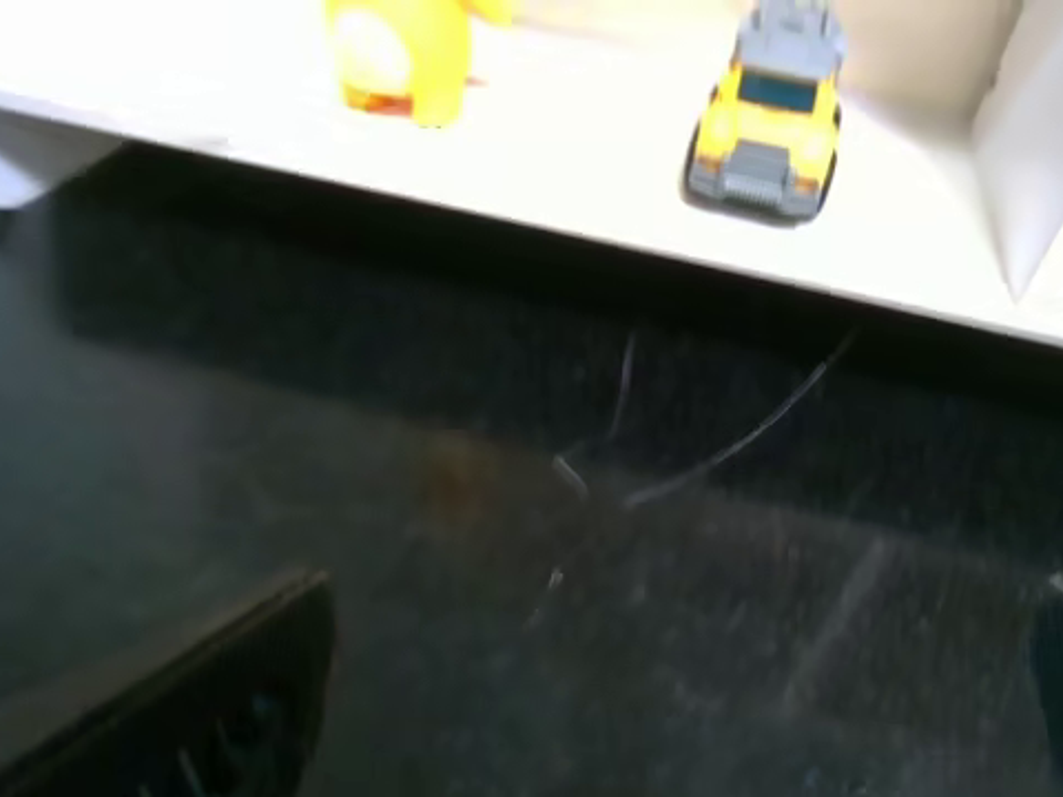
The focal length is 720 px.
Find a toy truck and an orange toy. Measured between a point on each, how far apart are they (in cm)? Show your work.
Toy truck: at (769, 129), depth ≈ 29.1 cm
Orange toy: at (399, 36), depth ≈ 31.4 cm
Gap across the image ≈ 16.6 cm
Depth gap = 31.4 - 29.1 = 2.3 cm
Straight-line distance = sqrt(gap across the image^2 + depth gap^2) = sqrt(16.6^2 + 2.3^2) = 16.8 cm
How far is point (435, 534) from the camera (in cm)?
29.8
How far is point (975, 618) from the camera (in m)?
0.296
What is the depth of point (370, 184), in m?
0.326
